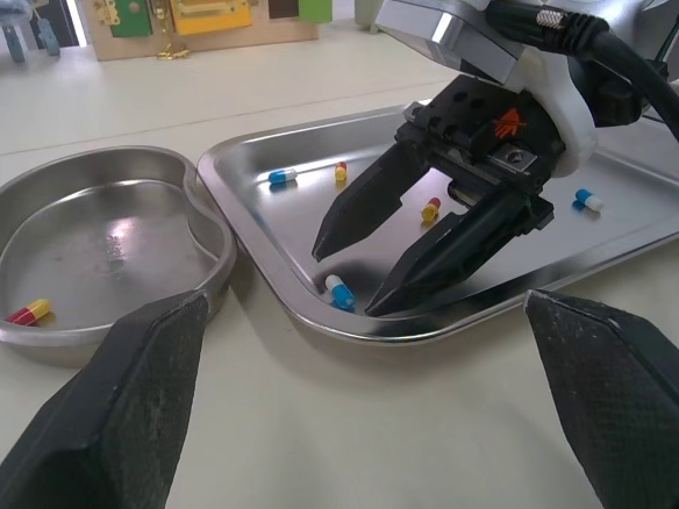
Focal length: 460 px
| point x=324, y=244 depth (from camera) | 21.2 cm. |
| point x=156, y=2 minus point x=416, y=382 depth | 40.0 cm. |
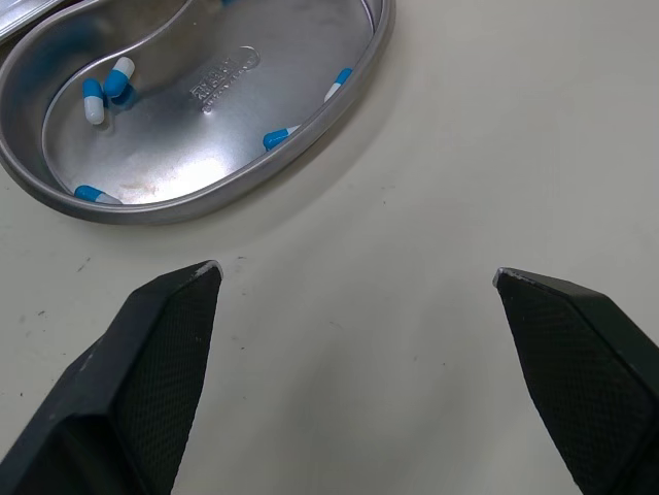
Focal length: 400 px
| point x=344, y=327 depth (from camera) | 14.0 cm. |
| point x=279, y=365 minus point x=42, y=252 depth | -2.1 cm. |
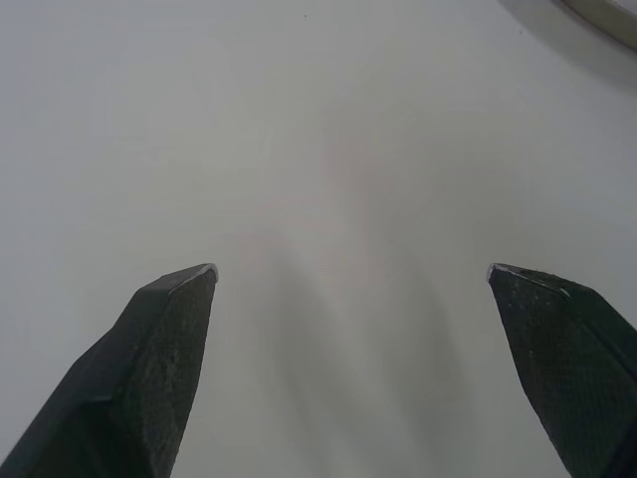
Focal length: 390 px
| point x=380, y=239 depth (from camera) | 14.1 cm. |
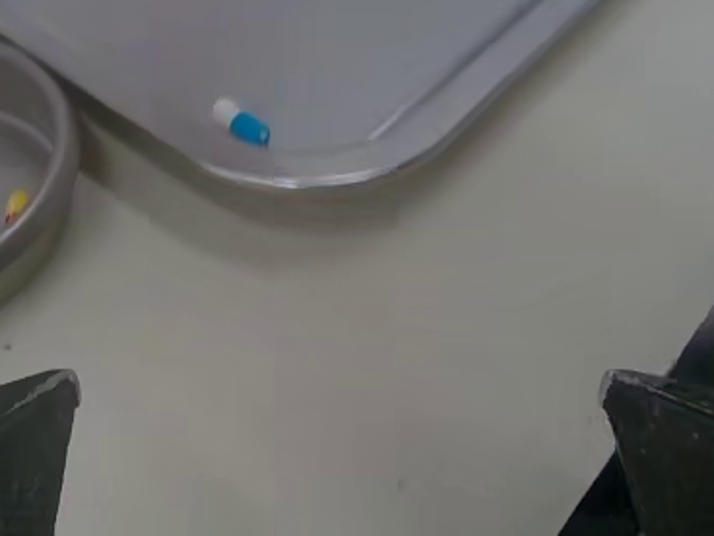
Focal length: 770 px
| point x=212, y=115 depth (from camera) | 22.6 cm. |
